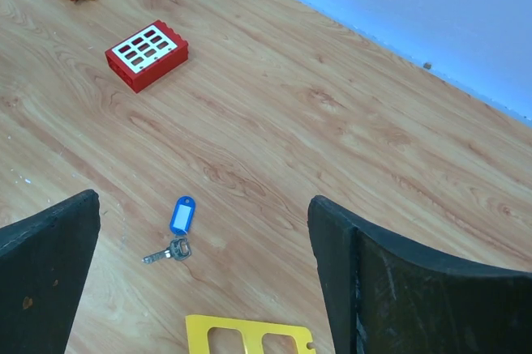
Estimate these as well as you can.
The blue-tagged key near (183,212) left of gripper? -> Yes
Which sideways direction is away from the small silver key near (178,250) for the gripper, left or right? -> Right
